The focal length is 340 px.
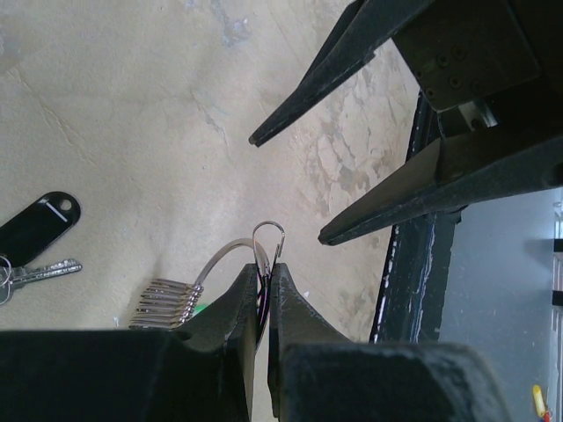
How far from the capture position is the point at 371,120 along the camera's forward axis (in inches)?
15.03

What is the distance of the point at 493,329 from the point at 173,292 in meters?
0.497

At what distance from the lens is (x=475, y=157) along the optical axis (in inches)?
4.34

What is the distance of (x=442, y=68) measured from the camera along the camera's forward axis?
0.134 metres

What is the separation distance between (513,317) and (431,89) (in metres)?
0.567

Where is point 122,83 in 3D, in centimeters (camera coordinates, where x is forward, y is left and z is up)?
(22.1, 10.6, 8.5)

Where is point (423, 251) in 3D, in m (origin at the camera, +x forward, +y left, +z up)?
(0.409, -0.165, -0.046)

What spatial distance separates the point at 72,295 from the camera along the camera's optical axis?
0.636 ft

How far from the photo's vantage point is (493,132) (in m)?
0.119

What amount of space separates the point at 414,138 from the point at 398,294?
7.68 inches

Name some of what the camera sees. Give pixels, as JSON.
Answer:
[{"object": "thin silver keyring", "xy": [270, 240]}]

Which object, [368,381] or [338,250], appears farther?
[338,250]

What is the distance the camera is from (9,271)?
17.6 cm

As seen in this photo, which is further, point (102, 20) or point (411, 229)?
point (411, 229)

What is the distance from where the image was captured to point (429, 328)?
0.403 metres

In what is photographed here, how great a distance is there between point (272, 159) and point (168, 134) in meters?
0.089

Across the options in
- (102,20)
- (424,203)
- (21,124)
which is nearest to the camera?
(424,203)

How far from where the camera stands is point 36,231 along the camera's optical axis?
18.3 centimetres
